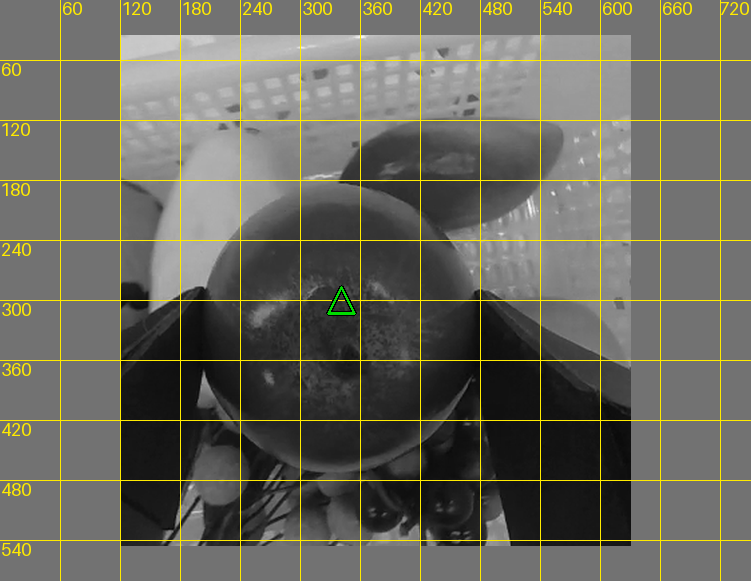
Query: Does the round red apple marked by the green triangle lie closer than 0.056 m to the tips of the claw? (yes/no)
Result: Yes.
